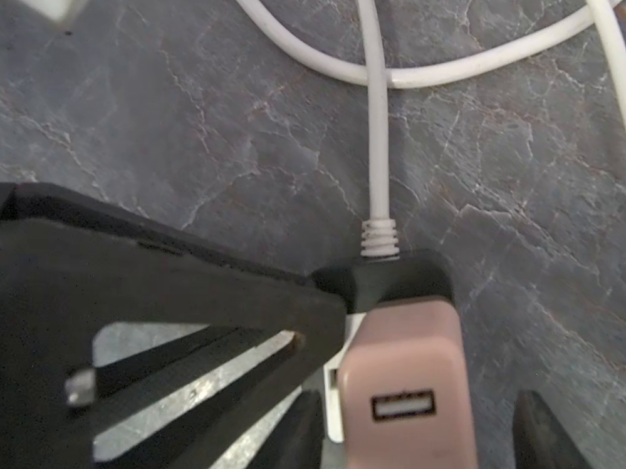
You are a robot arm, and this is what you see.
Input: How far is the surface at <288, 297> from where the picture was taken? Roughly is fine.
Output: Estimated at 0.12 meters.
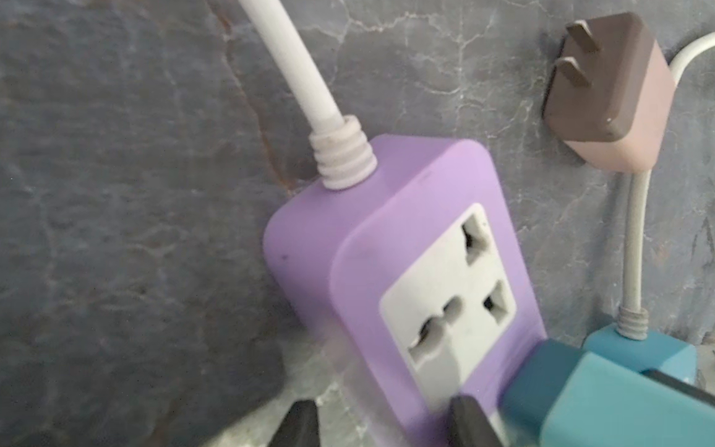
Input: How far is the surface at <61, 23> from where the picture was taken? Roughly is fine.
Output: Estimated at 0.07 meters.
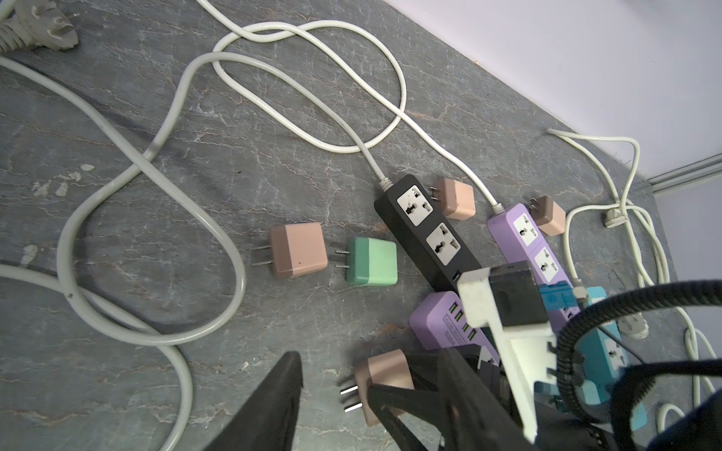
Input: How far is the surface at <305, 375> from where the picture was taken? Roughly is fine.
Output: Estimated at 0.22 meters.
